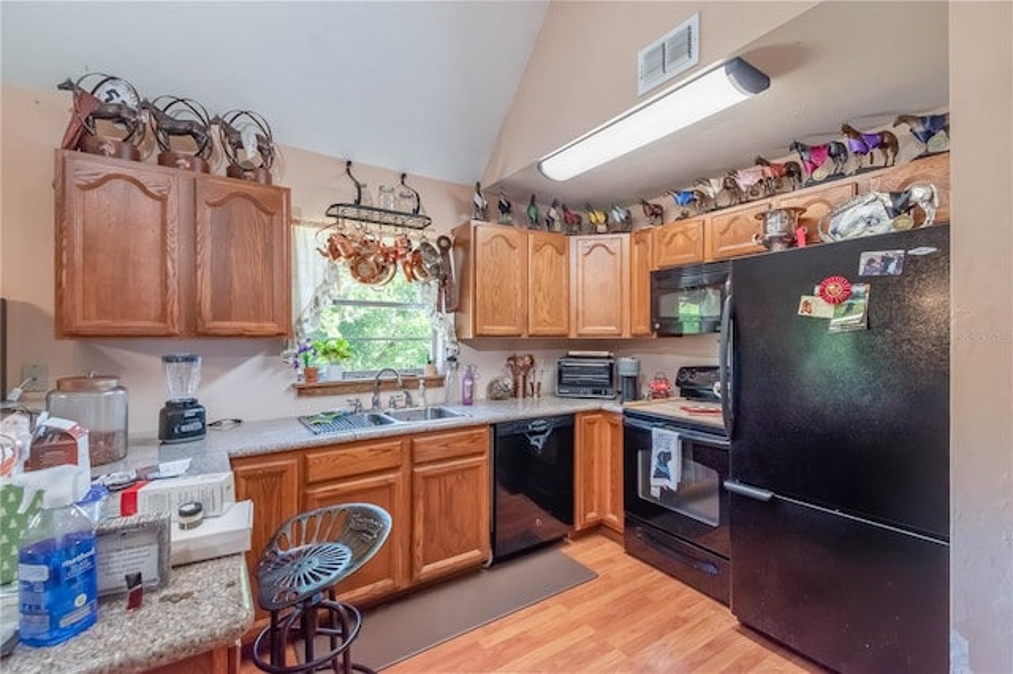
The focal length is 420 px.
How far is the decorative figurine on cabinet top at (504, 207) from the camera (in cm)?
309.2
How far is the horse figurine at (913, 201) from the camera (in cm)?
170.8
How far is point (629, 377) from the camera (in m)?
3.107
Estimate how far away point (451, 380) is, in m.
3.002
